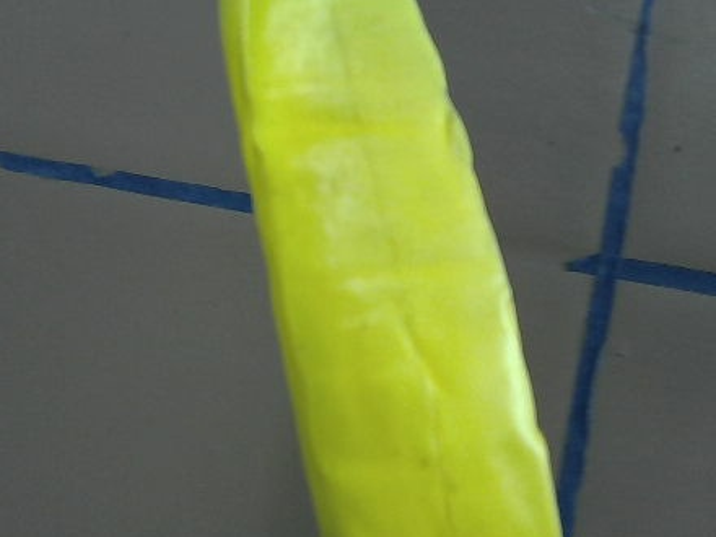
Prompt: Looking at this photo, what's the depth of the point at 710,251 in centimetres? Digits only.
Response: 32.4

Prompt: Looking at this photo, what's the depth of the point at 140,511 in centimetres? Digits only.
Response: 38.5

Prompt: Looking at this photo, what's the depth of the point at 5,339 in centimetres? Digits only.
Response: 41.6

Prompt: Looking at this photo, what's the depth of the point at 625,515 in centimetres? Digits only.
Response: 32.3

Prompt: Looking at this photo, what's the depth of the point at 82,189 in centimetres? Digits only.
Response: 41.3

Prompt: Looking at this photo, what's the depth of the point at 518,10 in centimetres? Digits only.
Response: 35.8

